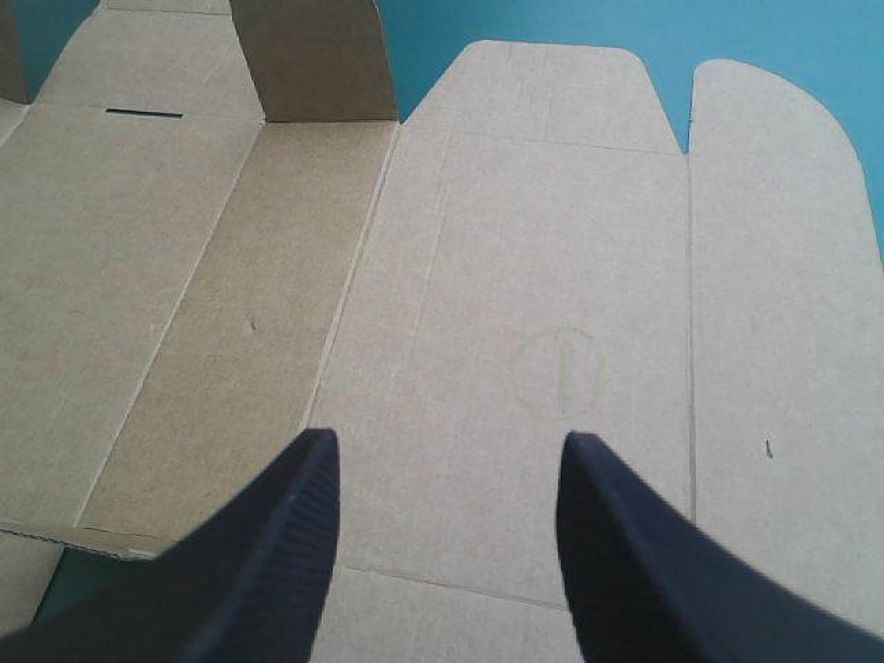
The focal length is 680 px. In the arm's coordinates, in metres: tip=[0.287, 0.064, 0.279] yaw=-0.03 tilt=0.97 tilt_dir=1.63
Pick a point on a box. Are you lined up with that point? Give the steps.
Box: pixel (553, 276)
Spot straight below the gripper: (492, 647)
Gap right in the picture: about 0.038 m
Gap up in the picture: about 0.188 m
Picture right, in the arm's axes = (cos(yaw), sin(yaw)) = (cos(-0.03), sin(-0.03)) = (1.000, -0.030)
Picture up, in the arm's axes = (-sin(yaw), cos(yaw)) = (0.030, 1.000)
Move = gap right * picture right + gap up * picture up = 0.038 * (1.000, -0.030) + 0.188 * (0.030, 1.000) = (0.044, 0.187) m
Target = tip + move = (0.287, 0.064) + (0.044, 0.187) = (0.331, 0.251) m
Length of the move = sqrt(0.044^2 + 0.187^2) = 0.192 m
Lined up (within 0.02 m)? 0.192 >= 0.02, so no
